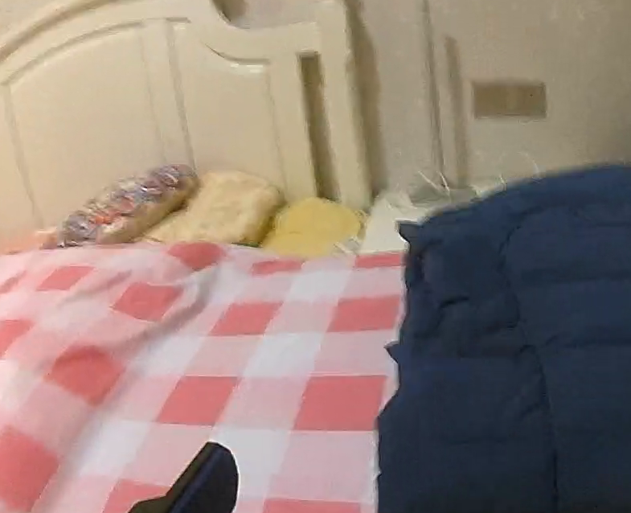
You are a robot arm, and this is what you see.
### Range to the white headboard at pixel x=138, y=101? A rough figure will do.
122cm

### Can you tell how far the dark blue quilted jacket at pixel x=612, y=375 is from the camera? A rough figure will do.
17cm

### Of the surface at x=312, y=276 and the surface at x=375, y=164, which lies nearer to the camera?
the surface at x=312, y=276

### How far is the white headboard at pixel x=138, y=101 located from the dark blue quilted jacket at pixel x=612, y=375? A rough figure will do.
130cm

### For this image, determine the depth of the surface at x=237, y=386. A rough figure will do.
37cm

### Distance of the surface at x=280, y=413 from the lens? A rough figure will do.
33cm

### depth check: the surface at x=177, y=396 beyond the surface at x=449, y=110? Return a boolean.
false

